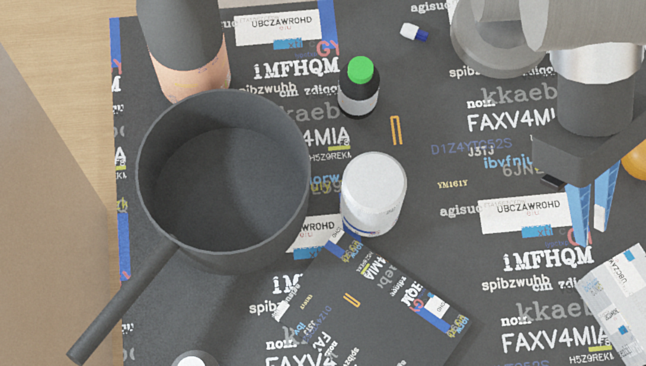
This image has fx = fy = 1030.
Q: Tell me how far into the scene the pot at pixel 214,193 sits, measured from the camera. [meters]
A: ~1.28 m.
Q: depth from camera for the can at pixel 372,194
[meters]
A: ~1.17 m.
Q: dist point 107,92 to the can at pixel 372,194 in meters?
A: ~1.22 m.
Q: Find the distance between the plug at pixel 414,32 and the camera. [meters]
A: ~1.34 m.
